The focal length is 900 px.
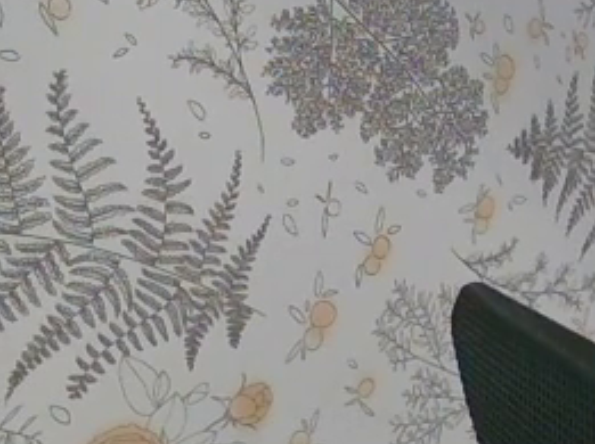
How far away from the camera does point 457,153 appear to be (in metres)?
0.376

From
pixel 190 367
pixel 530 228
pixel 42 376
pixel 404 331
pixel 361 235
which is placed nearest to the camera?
pixel 42 376

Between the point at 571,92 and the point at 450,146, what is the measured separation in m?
0.079

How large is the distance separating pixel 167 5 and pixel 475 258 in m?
0.186

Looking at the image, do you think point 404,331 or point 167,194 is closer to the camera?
point 167,194

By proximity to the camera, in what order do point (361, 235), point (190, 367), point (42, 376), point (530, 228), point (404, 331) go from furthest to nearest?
point (530, 228) > point (404, 331) > point (361, 235) > point (190, 367) > point (42, 376)

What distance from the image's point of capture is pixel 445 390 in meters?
0.401

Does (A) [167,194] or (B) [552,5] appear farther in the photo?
(B) [552,5]

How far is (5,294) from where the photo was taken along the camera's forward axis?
26.4cm

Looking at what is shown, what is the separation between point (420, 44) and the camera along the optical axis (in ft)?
1.153

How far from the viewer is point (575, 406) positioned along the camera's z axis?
107 mm

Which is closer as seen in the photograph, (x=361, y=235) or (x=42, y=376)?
(x=42, y=376)

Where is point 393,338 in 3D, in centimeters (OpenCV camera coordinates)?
(3.8, 4.7, 37.4)

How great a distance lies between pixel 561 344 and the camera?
117 mm

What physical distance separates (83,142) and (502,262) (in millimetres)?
213

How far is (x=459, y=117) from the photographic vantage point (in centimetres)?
37.3

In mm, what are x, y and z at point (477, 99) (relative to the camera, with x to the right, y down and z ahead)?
(73, -51, 377)

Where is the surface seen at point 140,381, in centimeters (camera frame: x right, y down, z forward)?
(-5.3, 5.4, 30.0)

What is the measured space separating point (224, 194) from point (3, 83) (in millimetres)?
88

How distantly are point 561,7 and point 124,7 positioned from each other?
0.701 ft

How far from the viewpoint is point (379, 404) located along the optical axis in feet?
1.235

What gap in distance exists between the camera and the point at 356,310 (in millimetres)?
358

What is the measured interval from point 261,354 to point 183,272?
49 millimetres
